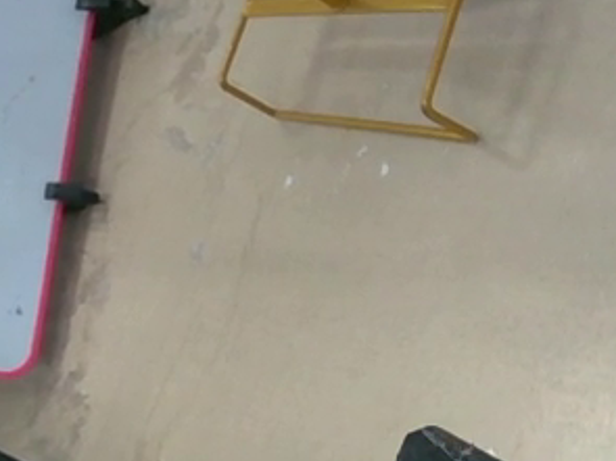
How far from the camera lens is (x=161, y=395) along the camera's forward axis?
1.916 ft

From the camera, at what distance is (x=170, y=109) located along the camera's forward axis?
2.161 feet

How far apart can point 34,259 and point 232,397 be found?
8.98 inches

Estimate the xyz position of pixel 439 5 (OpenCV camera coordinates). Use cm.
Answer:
(5.7, -10.2, 45.0)

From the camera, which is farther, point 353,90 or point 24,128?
point 24,128

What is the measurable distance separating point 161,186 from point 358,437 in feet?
0.85

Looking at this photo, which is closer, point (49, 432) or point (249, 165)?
point (249, 165)

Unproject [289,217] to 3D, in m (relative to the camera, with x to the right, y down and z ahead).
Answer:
(-0.013, -0.007, 0.545)

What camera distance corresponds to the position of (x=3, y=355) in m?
0.66

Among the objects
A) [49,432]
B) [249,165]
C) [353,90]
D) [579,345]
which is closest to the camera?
[579,345]

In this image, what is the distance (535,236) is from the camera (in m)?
0.43

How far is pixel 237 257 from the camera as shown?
56.8 cm

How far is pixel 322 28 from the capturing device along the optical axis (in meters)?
0.57

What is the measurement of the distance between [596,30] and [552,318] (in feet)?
0.43

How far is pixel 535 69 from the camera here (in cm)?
45.7

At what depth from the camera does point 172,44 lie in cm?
67.7

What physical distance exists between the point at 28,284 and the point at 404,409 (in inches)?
13.50

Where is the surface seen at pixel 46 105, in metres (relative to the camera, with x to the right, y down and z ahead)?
(-0.203, -0.098, 0.696)

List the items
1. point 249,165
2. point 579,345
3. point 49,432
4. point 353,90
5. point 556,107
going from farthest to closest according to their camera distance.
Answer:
point 49,432
point 249,165
point 353,90
point 556,107
point 579,345

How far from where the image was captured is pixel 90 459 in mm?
618

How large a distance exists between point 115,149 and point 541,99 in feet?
1.16

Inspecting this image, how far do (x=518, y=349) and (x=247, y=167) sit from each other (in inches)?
8.93
